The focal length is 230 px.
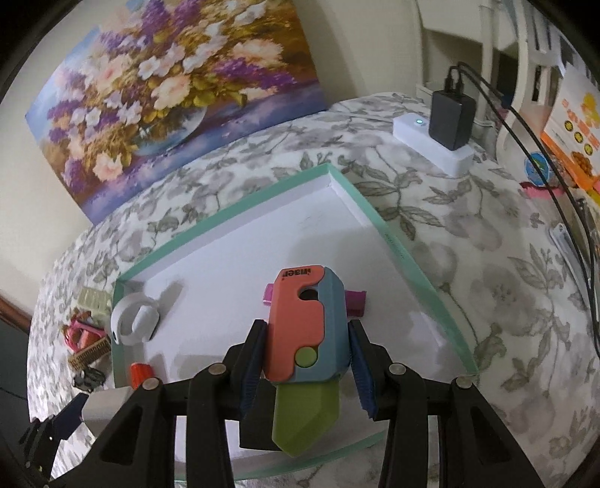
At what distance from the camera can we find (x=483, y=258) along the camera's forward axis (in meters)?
0.165

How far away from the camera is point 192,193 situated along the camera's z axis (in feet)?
0.996

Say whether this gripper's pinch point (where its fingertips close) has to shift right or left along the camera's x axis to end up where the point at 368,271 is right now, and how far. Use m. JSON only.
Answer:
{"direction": "right", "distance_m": 0.051}

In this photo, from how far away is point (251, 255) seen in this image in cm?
21.7

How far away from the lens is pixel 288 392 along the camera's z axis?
9.3cm

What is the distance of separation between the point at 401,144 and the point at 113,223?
53.6 centimetres

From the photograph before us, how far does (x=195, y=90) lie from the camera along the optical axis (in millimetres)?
268

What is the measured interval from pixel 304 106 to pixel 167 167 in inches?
10.99

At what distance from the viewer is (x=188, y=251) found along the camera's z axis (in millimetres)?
235

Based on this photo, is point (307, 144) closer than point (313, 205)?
No

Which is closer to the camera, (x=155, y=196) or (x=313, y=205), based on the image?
(x=313, y=205)

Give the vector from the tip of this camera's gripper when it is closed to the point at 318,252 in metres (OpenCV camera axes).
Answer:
(0.011, -0.047, 0.073)

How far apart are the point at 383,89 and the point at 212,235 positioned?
1.597 feet

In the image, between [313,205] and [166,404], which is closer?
[166,404]

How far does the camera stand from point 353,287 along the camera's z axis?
0.180 metres

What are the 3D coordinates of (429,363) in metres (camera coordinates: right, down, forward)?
(0.091, 0.071, 0.138)

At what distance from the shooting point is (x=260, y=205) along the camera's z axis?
0.230 meters

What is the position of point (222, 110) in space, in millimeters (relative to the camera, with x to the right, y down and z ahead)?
(-138, -261, 310)

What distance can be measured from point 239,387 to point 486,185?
1.016 ft

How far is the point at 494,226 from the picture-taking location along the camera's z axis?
177mm

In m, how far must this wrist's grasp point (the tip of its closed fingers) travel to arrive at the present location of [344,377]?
0.055

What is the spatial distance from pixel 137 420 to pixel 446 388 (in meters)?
0.111

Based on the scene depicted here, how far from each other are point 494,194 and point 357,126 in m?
0.218

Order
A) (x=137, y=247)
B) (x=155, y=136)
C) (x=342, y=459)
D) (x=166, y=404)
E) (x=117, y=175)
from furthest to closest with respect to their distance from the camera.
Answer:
1. (x=117, y=175)
2. (x=155, y=136)
3. (x=137, y=247)
4. (x=342, y=459)
5. (x=166, y=404)

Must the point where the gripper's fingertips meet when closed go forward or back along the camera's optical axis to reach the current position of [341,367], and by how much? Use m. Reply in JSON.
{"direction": "back", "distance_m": 0.033}

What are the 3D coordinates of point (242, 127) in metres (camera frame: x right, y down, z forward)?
(-0.107, -0.240, 0.343)

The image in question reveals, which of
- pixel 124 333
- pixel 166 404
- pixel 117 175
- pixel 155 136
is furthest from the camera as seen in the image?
pixel 117 175
